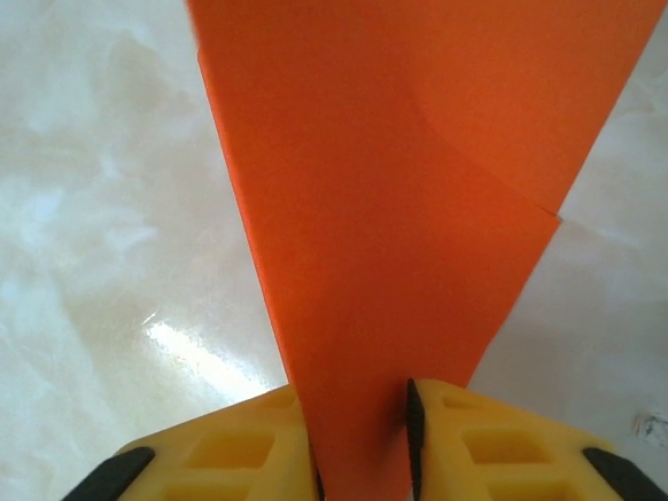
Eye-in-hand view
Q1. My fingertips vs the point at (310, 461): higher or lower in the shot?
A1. higher

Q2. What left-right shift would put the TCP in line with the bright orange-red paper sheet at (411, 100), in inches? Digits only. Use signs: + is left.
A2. -0.4

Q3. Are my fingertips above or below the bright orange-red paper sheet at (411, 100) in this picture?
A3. below

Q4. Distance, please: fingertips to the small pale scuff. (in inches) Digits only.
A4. 2.3

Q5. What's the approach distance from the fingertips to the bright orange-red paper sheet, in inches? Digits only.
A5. 1.4

